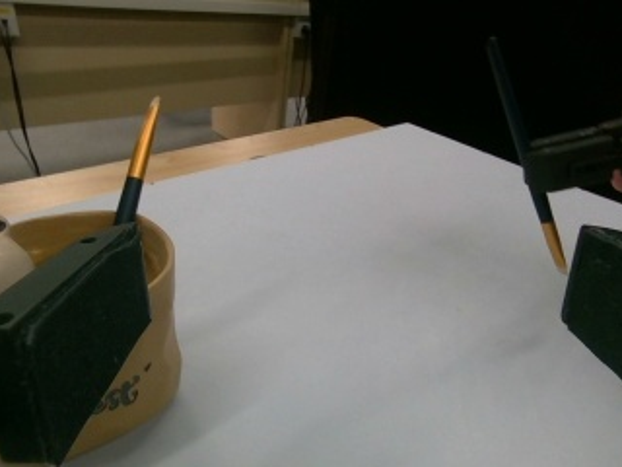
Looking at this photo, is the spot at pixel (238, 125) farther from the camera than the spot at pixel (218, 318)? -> Yes.
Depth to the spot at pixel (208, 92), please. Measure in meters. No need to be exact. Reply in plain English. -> From the look of it, the spot at pixel (208, 92) is 1.7 m from the camera.
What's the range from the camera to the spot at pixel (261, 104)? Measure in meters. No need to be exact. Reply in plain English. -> The spot at pixel (261, 104) has a depth from the camera of 2.0 m.
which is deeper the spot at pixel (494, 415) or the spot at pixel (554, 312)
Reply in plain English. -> In terms of distance to the camera, between the spot at pixel (494, 415) and the spot at pixel (554, 312) the larger belongs to the spot at pixel (554, 312).
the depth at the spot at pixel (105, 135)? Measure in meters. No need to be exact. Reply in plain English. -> From where the picture was taken, the spot at pixel (105, 135) is about 2.1 m away.
